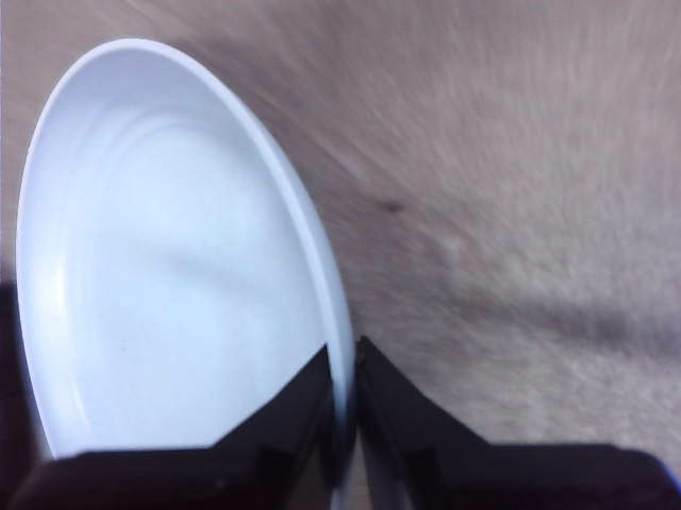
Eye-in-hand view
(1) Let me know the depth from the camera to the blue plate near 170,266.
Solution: 19.1 cm
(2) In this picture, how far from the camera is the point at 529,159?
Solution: 14.6 cm
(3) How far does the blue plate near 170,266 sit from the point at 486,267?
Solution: 12.0 cm
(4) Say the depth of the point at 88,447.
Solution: 20.6 cm
